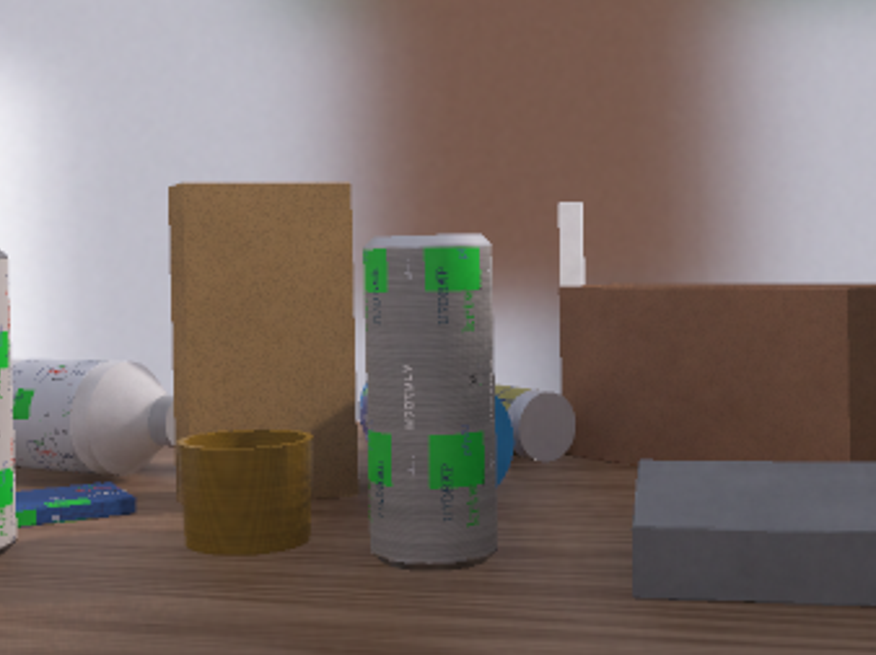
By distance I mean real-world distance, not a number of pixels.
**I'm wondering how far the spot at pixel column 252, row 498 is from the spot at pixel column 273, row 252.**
About 0.152 meters.

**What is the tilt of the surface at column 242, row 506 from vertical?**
About 3 degrees.

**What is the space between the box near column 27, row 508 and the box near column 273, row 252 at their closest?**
About 0.025 meters.

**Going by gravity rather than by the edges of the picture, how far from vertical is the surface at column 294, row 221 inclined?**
About 0 degrees.

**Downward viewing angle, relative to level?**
About 3 degrees.

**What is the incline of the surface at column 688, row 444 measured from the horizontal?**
About 90 degrees.

